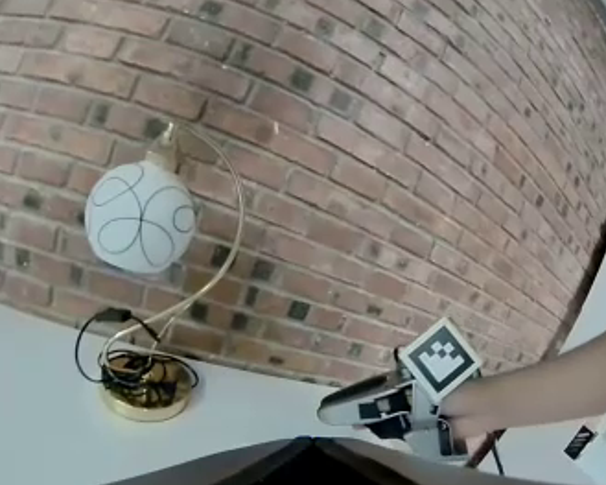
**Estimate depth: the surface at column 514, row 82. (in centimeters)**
Close to 59.8 centimeters.

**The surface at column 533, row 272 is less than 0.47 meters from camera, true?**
no

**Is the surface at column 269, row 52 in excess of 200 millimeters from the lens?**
yes

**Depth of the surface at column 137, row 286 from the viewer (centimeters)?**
That's 47.6 centimeters.

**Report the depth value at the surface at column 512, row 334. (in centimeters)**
78.3 centimeters from the camera.

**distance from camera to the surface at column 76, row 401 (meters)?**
The surface at column 76, row 401 sits about 0.298 meters away.

